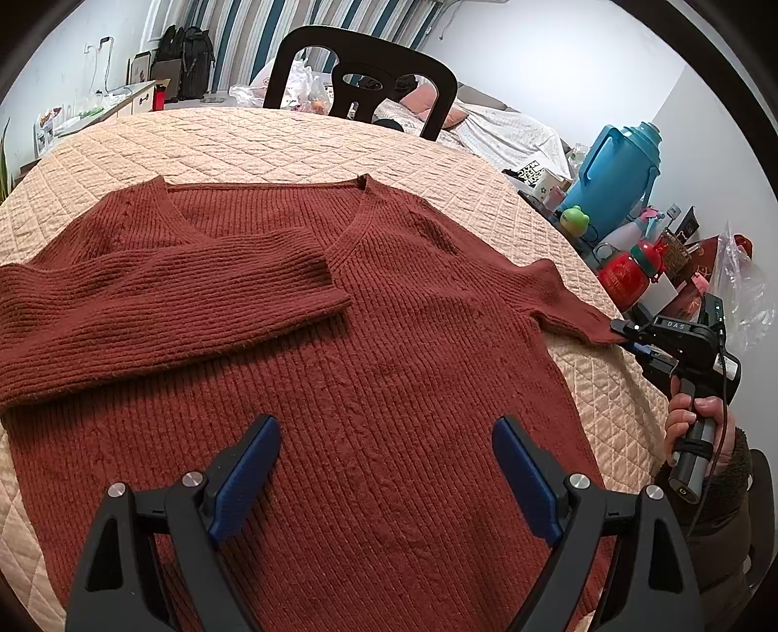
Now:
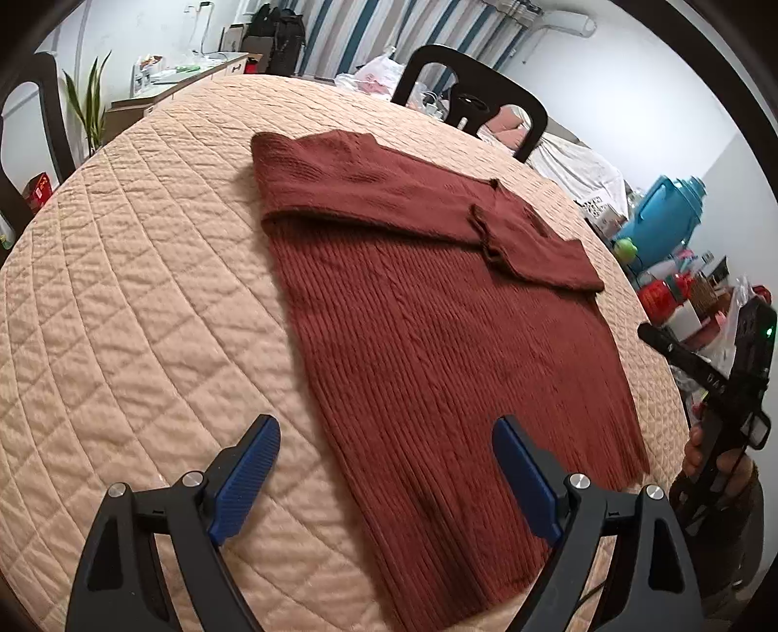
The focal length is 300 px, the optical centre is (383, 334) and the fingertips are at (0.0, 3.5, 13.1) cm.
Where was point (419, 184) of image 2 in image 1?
[204, 240]
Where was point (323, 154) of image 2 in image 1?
[64, 258]
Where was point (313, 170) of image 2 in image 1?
[32, 311]
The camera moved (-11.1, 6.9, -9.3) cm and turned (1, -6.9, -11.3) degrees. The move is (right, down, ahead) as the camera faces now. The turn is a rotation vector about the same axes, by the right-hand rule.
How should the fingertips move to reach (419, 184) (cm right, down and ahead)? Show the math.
Match in image 1: (204, 240)
Lens distortion: too large to triangulate
Depth ≈ 24.5 cm
Right of the camera ≈ 3.2 cm
Down from the camera ≈ -13.6 cm
Offset = (right, down, depth) - fingertips = (3.2, -13.6, 24.5) - (0.0, 3.5, 13.1) = (3.2, -17.1, 11.4) cm
Between the fingers? no
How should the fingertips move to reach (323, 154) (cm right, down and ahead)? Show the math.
Match in image 1: (64, 258)
Lens distortion: too large to triangulate
Depth ≈ 21.9 cm
Right of the camera ≈ -5.1 cm
Down from the camera ≈ -15.4 cm
Offset = (right, down, depth) - fingertips = (-5.1, -15.4, 21.9) - (0.0, 3.5, 13.1) = (-5.1, -18.9, 8.8) cm
Between the fingers? no
